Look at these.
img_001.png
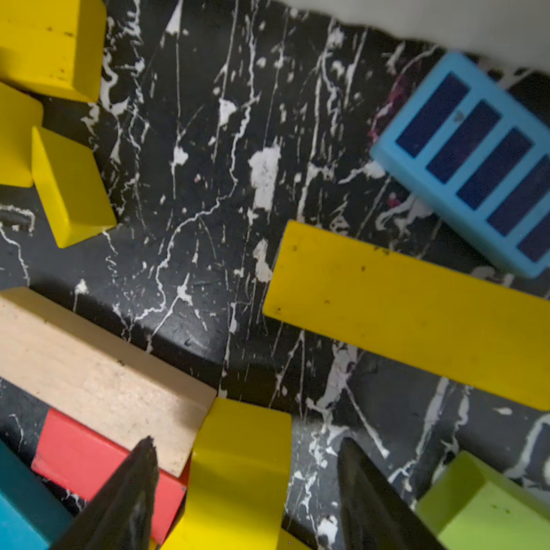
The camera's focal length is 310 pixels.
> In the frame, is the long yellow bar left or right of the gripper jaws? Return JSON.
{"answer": "right"}
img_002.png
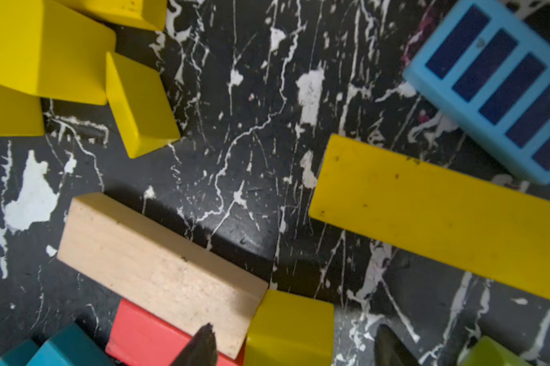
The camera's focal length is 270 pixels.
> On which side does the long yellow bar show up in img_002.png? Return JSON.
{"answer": "right"}
